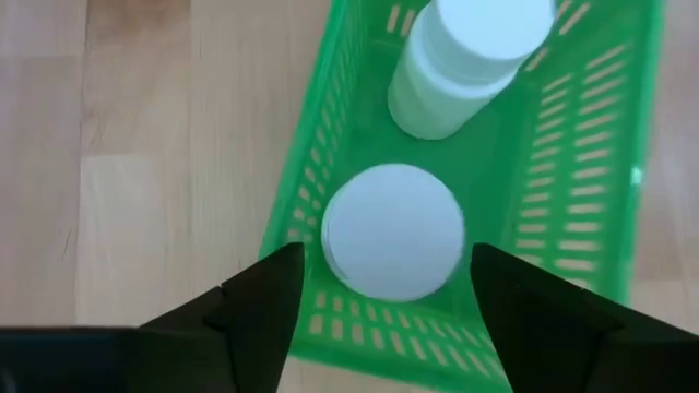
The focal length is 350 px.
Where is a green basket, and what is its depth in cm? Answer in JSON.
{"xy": [537, 165], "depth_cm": 16.6}
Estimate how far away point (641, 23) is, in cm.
12.6
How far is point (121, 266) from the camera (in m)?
0.16
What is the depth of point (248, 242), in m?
0.16
